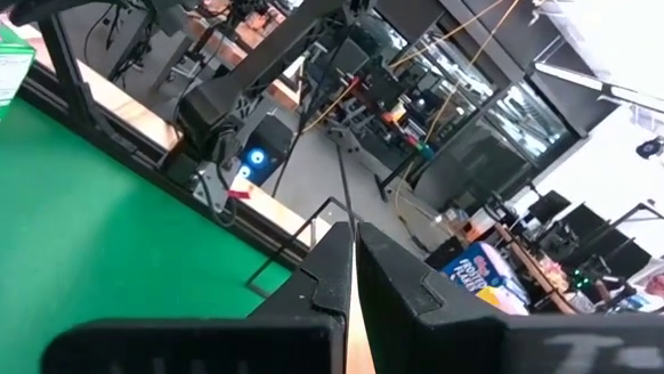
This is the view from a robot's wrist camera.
depth to the spot at pixel x=432, y=7: 3.88 m
larger camera distance the spot at pixel x=638, y=266 or the spot at pixel x=403, y=24: the spot at pixel x=403, y=24
depth of the spot at pixel x=552, y=203: 3.90 m
distance from the spot at pixel x=638, y=266 to the spot at pixel x=571, y=209: 0.74 m
